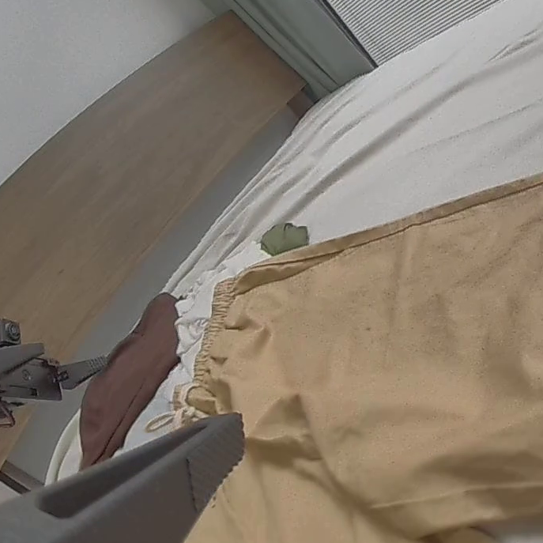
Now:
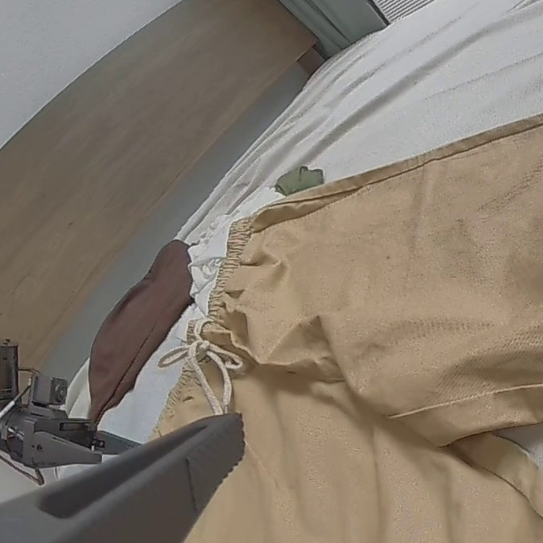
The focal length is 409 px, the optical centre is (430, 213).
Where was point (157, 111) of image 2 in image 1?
[146, 158]
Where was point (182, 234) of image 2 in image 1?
[169, 286]
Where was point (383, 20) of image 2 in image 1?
[371, 63]
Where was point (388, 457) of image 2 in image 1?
[366, 541]
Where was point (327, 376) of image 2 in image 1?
[308, 453]
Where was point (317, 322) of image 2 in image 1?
[297, 399]
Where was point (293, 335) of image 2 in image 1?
[275, 410]
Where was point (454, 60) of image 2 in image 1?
[437, 112]
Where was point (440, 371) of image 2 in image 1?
[412, 466]
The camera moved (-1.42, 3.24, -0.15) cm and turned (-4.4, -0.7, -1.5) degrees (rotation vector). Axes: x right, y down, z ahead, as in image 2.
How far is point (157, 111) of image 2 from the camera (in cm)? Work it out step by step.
Same point in image 1: (146, 158)
Lens distortion: too large to triangulate
Depth: about 97.1 cm
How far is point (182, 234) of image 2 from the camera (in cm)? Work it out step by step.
Same point in image 1: (169, 286)
Lens distortion: too large to triangulate
Depth: about 88.5 cm
